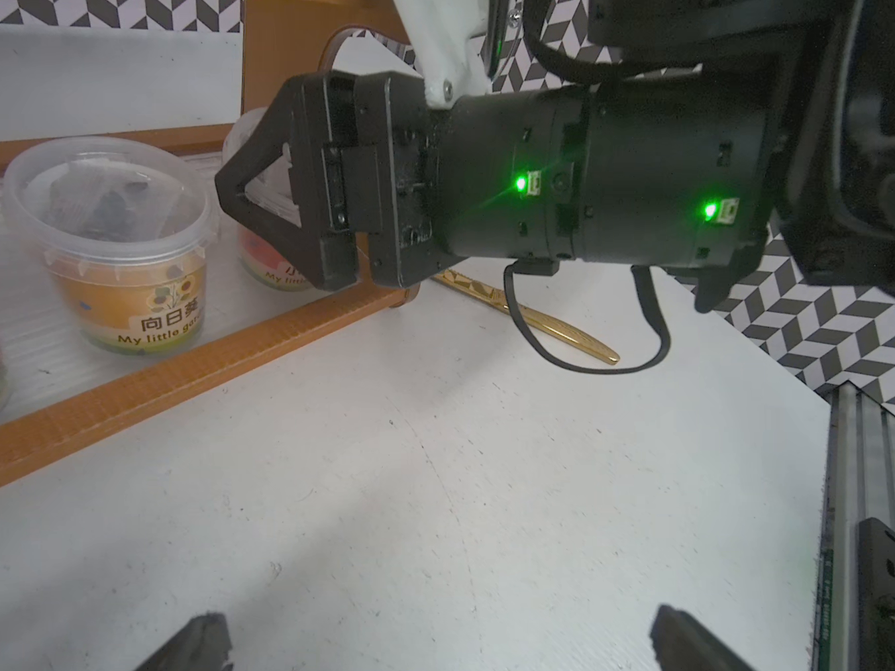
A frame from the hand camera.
Query: Which way is the gold utensil located at (574, 337) from the fingertips, left or right, and how far?
Result: Roughly 0.128m right.
Query: Which way is the seed container located at (258, 263) from the fingertips, left or right, and how far?
Result: Roughly 0.095m left.
Query: With 0.4m more along my pointing direction, would I still be short of the gold utensil located at (574, 337)? Write 1 for yes and 0 for no.
Result: 0
Query: What distance along the pointing axis separates the jaws from the seed container located at (258, 263)?
Result: That'd be 0.202m.
